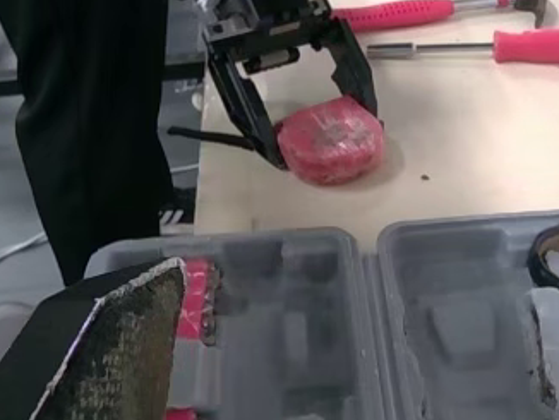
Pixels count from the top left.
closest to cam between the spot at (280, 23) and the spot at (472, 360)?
The spot at (472, 360) is closest.
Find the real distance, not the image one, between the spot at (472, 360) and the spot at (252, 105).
Just about 19.2 cm.
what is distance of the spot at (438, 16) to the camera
50.1 cm, roughly.
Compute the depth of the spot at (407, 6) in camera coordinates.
About 50.0 cm.
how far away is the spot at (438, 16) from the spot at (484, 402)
Just about 33.4 cm.
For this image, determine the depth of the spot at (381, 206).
It's about 36.0 cm away.
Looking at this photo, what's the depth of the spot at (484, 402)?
25.2 cm.
